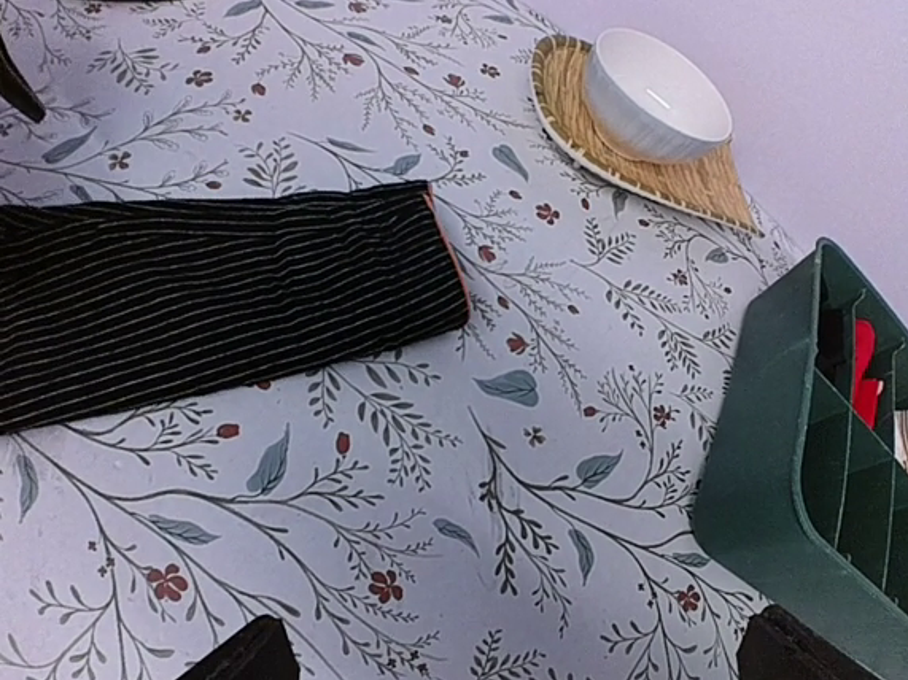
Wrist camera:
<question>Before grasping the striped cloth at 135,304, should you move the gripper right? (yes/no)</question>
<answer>no</answer>
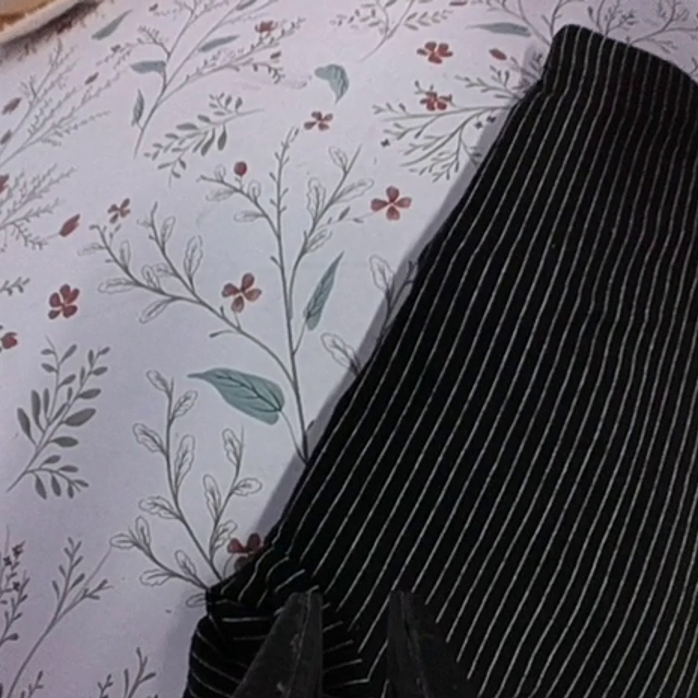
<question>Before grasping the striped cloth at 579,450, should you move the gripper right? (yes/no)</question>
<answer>yes</answer>
